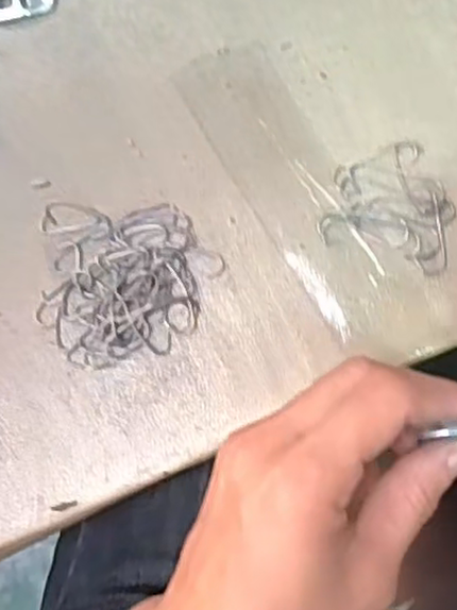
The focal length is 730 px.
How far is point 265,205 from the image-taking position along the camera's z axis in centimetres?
34.9

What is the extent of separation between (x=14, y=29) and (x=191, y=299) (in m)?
0.17

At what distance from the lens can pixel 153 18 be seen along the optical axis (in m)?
0.37

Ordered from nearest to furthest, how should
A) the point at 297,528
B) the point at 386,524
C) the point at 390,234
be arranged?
1. the point at 297,528
2. the point at 386,524
3. the point at 390,234

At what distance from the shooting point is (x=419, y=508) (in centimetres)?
22.5

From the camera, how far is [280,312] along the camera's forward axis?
34.1cm

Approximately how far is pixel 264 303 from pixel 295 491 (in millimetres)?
150

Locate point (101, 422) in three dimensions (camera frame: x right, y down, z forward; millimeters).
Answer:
(-58, 54, 342)

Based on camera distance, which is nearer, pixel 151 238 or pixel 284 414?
pixel 284 414

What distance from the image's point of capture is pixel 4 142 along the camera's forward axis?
1.192 feet

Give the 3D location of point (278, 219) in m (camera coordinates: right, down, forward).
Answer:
(0.024, -0.041, 0.347)

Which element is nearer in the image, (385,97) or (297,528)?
(297,528)

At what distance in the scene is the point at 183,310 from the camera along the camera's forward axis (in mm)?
344

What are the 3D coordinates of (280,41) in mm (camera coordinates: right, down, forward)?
(26, -133, 359)

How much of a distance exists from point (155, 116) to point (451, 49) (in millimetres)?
152

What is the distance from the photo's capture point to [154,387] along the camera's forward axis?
342mm

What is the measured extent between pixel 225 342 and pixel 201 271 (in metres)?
0.04

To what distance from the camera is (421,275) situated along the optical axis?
336 mm

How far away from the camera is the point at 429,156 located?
34.4 centimetres

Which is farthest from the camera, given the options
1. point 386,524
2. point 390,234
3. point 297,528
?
point 390,234

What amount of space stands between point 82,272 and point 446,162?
18.3cm

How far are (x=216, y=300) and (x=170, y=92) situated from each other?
10.7 cm

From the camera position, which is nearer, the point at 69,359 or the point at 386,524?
the point at 386,524
